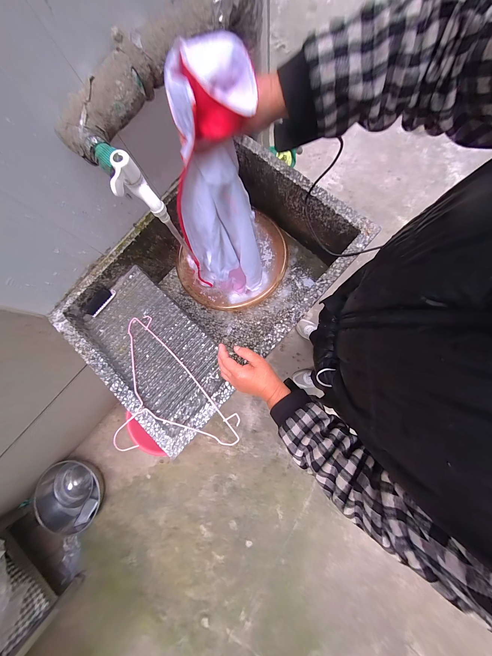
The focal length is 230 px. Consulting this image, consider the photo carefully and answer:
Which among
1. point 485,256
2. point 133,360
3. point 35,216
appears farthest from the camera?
point 133,360

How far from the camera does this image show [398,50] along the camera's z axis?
0.225 m

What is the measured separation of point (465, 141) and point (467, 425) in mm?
315

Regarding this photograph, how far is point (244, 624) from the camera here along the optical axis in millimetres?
1135

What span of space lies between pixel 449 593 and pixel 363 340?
0.236m

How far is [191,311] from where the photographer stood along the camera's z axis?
0.734 metres

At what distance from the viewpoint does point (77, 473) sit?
1.234m

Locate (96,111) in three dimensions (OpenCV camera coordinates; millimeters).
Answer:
(-214, -311, 328)

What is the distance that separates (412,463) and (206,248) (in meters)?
0.510

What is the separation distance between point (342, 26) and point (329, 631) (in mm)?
2026

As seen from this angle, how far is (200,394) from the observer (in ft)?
1.608

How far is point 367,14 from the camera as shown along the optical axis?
0.223m

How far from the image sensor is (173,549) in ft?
3.976

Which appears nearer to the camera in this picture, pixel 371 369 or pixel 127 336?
pixel 371 369

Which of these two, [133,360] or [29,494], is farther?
[29,494]

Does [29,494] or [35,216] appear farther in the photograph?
[29,494]

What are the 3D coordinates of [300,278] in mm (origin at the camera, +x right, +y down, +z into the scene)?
(173, -157, 721)

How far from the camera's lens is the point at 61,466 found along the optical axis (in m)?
1.199

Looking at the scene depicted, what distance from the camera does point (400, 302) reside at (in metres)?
0.209

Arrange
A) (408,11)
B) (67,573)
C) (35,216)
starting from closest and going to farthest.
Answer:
(408,11)
(35,216)
(67,573)

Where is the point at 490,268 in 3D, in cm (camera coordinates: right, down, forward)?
(16.5, -4.0, 15.4)

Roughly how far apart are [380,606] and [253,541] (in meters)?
0.681

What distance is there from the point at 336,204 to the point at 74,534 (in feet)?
6.155
